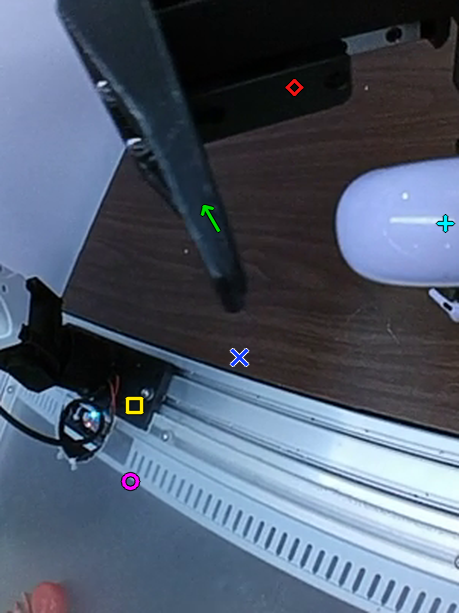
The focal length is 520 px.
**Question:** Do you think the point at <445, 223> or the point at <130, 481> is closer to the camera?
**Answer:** the point at <445, 223>

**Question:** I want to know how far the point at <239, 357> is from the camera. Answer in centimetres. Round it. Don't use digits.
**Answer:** forty-four centimetres

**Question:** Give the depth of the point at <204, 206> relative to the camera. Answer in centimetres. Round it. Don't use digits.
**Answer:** nine centimetres

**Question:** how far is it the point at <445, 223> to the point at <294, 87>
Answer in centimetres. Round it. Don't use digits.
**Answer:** eight centimetres

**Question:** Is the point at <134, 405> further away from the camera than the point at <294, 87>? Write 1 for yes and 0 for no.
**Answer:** 1

